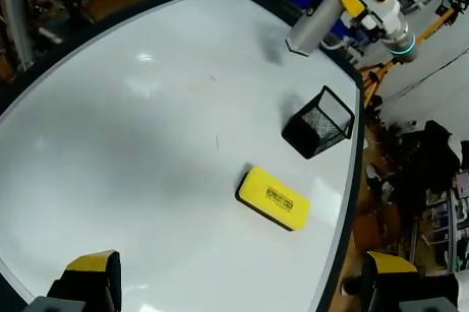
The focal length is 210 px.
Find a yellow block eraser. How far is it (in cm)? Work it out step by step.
Location: (261, 191)
Edges: (265, 216), (285, 185)
Apparent size = √((285 − 265)² + (216 − 185)²) = 37 px
Real size ≈ 5.2 cm
Distance from the camera = focal length × real size ÷ apparent size = 210 × 5.2 ÷ 37 = 29.5 cm
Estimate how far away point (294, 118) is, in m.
0.38
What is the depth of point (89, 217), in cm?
19.9
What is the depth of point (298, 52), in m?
0.35
